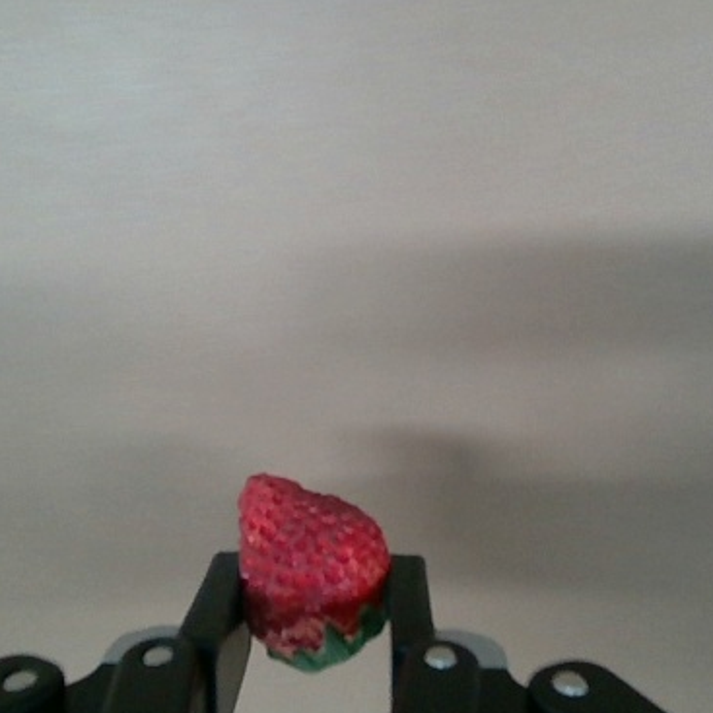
Q1. The strawberry seen at [313, 556] width? (Unit: centimetres) Number only.
A1. 2.8

